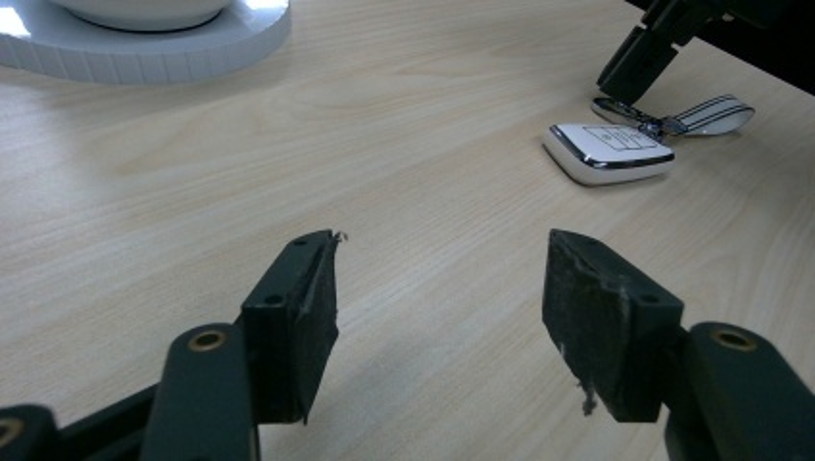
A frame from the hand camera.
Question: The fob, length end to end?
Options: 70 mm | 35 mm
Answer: 70 mm

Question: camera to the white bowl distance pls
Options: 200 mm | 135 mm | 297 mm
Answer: 200 mm

